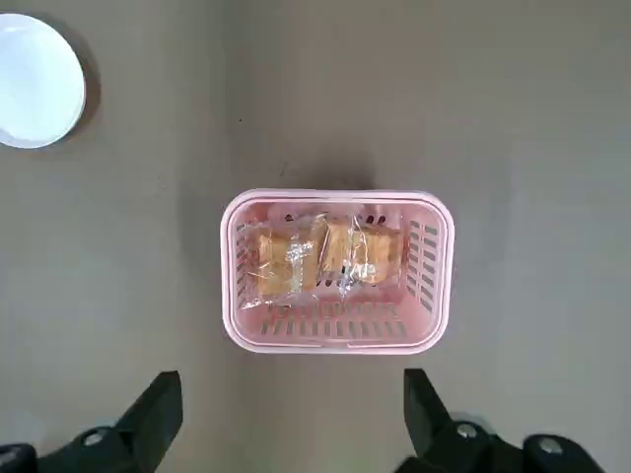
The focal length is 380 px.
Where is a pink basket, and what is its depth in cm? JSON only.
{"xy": [401, 320], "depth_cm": 48.3}
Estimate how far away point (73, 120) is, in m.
0.559
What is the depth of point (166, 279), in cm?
61.0
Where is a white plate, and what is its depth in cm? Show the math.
Position in the image: (42, 84)
Edges: (42, 22), (42, 146)
Apparent size = 146 - 22 = 124 px
Real size ≈ 17.2 cm
Distance = focal length * real size / apparent size = 380 * 17.2 / 124 = 52.7 cm
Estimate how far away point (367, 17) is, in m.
0.546
